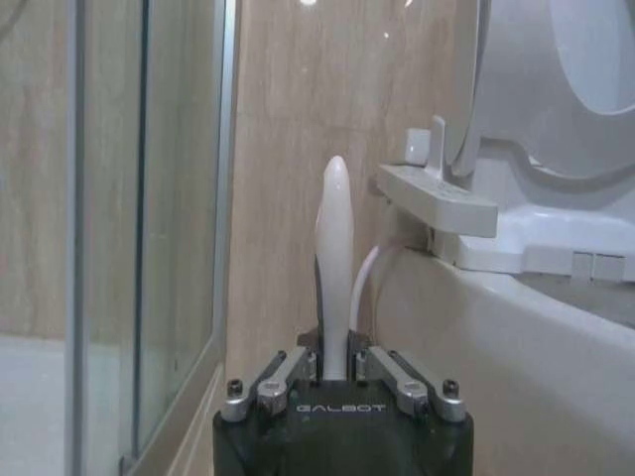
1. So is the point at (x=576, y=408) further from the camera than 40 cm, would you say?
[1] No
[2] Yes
1
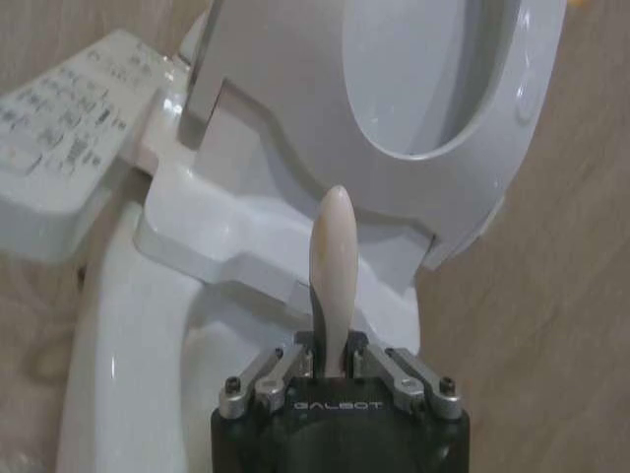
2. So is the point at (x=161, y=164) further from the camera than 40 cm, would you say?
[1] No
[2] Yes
1
